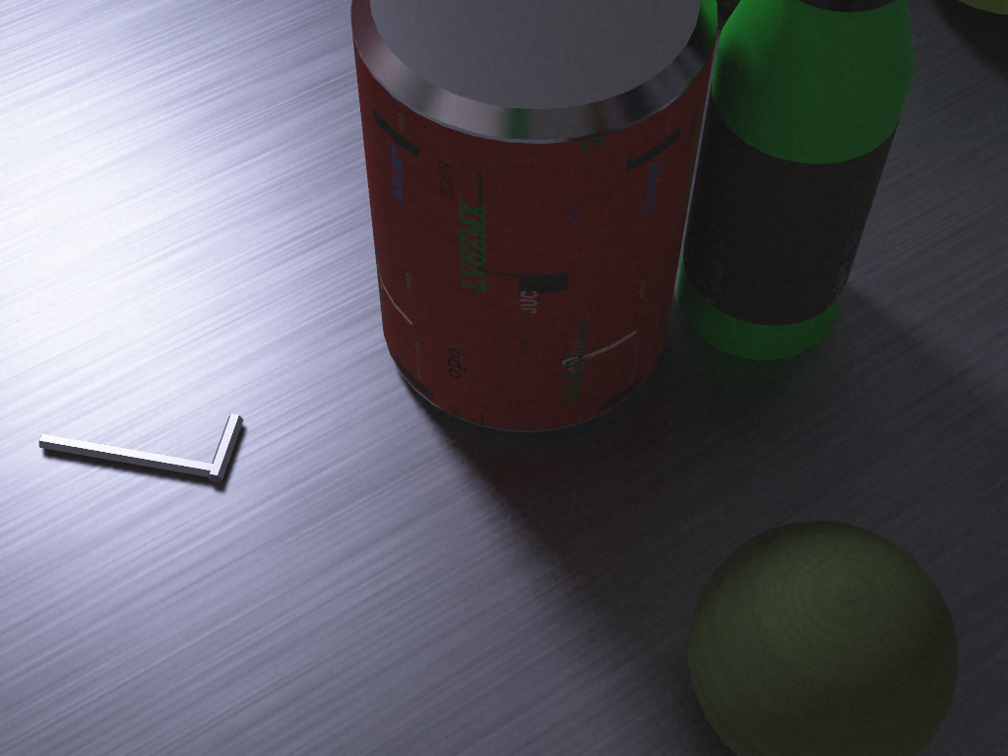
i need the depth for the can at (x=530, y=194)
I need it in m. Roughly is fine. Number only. 0.28
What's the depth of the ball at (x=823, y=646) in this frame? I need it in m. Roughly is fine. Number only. 0.27
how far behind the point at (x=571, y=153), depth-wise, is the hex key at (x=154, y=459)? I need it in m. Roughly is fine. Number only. 0.08
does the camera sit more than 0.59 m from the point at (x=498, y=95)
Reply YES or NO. NO
